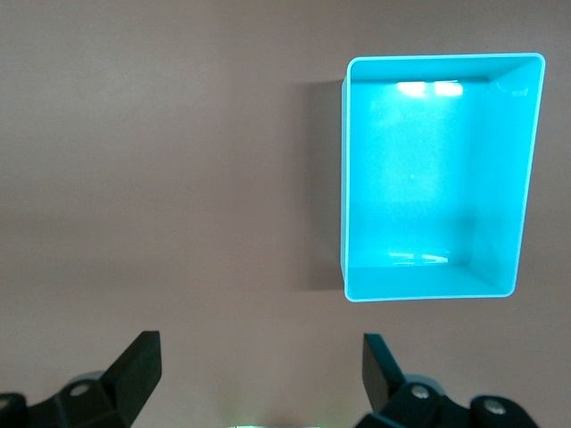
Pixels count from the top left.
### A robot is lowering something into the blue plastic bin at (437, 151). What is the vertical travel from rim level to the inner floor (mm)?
approximately 100 mm

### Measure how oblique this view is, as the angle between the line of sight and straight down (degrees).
approximately 13 deg

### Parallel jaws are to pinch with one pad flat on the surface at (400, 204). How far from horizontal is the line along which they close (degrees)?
approximately 89 deg

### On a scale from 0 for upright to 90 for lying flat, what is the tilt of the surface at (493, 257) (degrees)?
approximately 3 deg

